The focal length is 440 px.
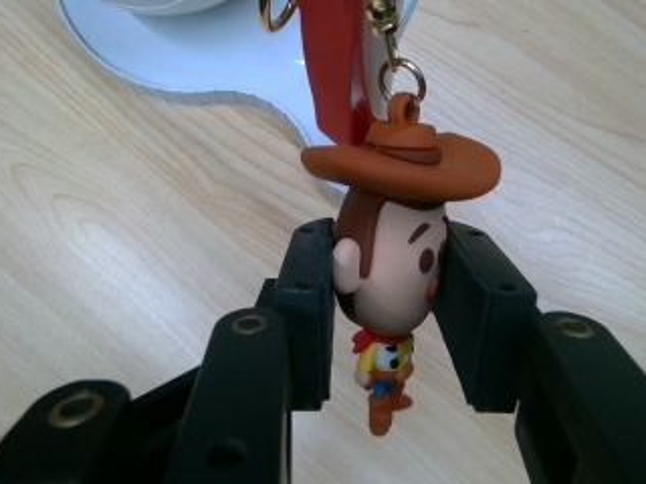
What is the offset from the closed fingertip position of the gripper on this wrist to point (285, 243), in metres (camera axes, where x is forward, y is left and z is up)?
(0.128, 0.036, 0.006)

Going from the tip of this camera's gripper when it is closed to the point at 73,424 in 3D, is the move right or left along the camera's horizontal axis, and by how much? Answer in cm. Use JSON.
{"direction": "left", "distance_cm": 4.6}

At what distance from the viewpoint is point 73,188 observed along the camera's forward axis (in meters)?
0.252

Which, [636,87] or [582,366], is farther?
[636,87]

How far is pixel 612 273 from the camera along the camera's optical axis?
0.739ft

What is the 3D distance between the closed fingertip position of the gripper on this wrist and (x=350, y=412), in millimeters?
141

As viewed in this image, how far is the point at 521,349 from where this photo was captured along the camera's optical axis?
76 mm

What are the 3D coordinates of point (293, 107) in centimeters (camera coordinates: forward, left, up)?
(23.3, 1.5, 7.1)

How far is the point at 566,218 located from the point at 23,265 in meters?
0.297

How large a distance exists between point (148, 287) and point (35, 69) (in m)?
0.145

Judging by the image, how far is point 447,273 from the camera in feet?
0.312

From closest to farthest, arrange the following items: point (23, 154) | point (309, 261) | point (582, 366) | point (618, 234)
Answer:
point (582, 366) < point (309, 261) < point (618, 234) < point (23, 154)

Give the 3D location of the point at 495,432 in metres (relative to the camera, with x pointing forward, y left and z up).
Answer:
(0.220, -0.089, -0.098)

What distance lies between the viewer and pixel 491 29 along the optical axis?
246mm

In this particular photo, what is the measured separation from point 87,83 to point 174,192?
0.083 meters

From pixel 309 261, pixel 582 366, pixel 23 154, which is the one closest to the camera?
pixel 582 366

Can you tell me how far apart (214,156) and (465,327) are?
197 millimetres

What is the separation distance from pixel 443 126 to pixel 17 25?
254 mm

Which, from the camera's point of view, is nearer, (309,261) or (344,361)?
(309,261)

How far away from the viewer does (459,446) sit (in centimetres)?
22.1

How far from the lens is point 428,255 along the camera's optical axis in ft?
0.299

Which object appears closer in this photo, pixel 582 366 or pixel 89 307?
pixel 582 366

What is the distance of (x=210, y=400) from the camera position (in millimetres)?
56

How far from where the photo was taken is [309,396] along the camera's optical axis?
0.262ft

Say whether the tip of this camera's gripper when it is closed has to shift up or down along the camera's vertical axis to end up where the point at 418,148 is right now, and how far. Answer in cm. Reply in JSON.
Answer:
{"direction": "up", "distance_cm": 2.4}

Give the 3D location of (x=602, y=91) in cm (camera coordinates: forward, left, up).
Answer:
(23.7, -15.8, 8.5)

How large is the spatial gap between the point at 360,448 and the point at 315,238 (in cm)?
16.8
